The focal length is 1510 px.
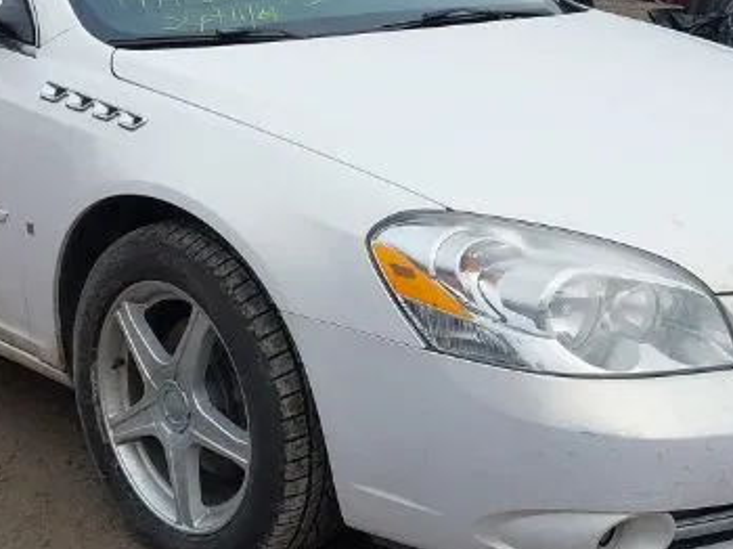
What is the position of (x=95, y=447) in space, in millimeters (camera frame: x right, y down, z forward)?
(-600, 382, 3328)

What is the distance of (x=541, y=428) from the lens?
251cm

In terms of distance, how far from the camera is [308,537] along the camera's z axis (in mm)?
2964

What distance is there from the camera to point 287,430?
9.19 ft

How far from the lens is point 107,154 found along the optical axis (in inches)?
122

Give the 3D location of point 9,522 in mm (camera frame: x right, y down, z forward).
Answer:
(-809, 561, 3405)

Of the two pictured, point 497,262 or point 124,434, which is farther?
point 124,434

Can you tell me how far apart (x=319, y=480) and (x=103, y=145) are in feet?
2.76

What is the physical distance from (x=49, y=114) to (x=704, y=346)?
1.50m

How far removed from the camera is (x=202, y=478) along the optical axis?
3184 millimetres

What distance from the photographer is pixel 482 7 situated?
3.98 metres

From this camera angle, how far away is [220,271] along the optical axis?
2871 millimetres

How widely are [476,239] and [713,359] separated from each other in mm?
446

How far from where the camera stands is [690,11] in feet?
32.1

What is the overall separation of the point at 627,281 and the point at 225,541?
0.99 metres

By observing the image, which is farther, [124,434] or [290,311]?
[124,434]

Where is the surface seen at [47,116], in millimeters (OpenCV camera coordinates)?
(-698, -345, 3260)

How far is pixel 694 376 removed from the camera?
8.40 feet

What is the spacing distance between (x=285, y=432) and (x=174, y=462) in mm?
438

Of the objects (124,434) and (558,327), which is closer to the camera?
(558,327)

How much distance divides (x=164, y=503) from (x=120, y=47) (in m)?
0.99
